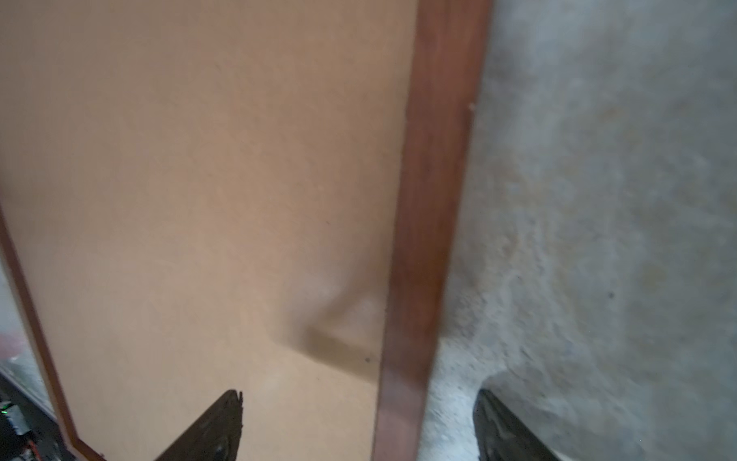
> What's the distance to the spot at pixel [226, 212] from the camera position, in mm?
115 millimetres
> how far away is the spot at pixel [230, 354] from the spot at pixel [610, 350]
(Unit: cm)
15.5 centimetres
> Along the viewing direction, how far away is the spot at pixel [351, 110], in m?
0.088 metres
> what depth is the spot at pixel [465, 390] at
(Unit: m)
0.097 metres
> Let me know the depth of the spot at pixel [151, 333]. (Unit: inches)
6.1 inches
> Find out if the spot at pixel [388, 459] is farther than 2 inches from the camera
Yes
